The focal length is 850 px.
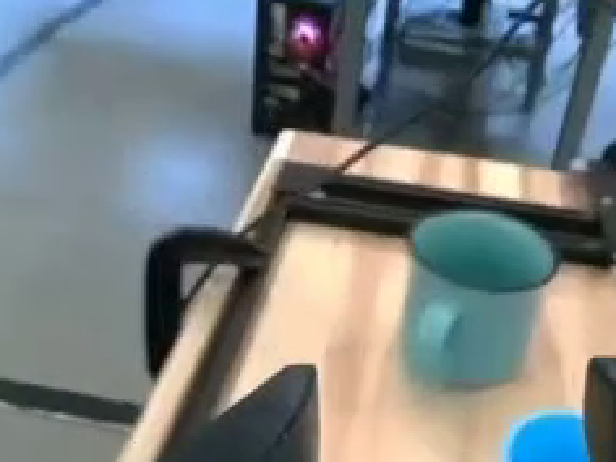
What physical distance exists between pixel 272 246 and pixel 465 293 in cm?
23.5

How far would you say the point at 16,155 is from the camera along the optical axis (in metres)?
2.618

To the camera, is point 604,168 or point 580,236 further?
point 604,168

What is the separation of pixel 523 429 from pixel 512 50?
291.0cm

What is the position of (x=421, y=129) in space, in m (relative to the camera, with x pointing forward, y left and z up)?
(2.866, -0.390, 0.344)

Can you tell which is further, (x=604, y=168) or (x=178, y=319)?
(x=604, y=168)

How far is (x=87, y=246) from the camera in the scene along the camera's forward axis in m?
2.245

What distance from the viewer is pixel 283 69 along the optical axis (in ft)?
8.861

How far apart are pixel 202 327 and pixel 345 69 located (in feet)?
5.195

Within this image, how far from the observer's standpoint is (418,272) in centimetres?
59.8

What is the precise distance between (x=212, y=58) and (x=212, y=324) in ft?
9.518

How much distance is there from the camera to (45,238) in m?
2.264

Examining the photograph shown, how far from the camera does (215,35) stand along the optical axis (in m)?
3.675

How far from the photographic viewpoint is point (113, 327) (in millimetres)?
1973

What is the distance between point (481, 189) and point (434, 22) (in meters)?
2.464

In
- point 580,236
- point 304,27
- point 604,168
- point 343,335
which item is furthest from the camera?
point 304,27

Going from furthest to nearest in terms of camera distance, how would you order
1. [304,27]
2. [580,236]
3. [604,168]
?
[304,27] > [604,168] > [580,236]

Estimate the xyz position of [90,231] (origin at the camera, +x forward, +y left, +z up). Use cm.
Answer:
(230.6, 57.5, -0.2)

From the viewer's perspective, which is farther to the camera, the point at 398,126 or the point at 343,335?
the point at 398,126

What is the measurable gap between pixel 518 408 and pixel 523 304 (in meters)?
0.086

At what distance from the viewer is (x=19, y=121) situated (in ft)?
9.196

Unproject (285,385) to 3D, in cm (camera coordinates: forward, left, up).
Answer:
(9.9, 0.2, -1.8)

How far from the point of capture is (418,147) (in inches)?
108.24
